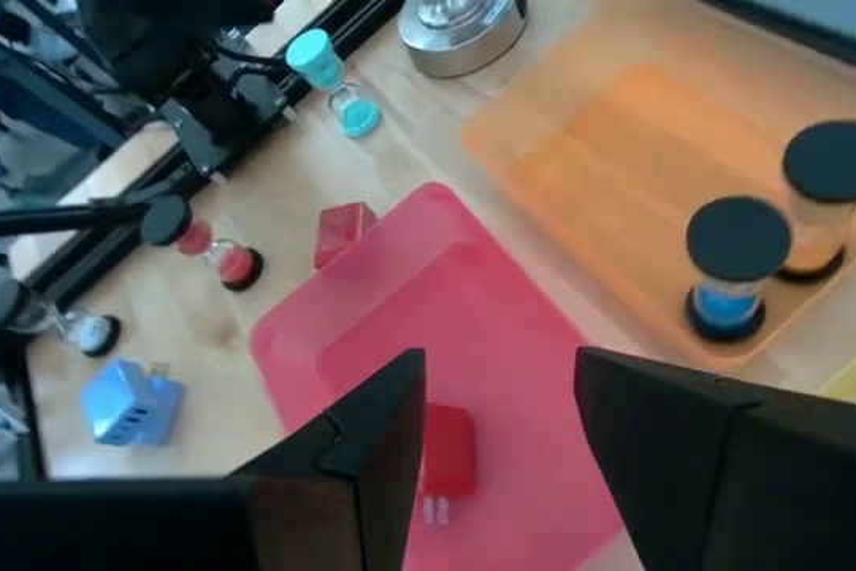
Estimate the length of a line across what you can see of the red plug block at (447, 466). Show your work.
Actual span ≈ 7.8 cm
Opposite edges: (447, 406), (447, 524)
Span in pixels = 524 − 406 = 118 px
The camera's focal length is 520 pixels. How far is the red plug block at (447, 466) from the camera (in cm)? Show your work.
Depth = focal length × actual span / span in pixels = 520 × 7.8 / 118 = 34.4 cm
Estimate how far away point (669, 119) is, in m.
0.41
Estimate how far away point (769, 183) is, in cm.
35.6
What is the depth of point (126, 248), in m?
0.57
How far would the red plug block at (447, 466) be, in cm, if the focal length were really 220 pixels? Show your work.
Depth = focal length × actual span / span in pixels = 220 × 7.8 / 118 = 14.5 cm
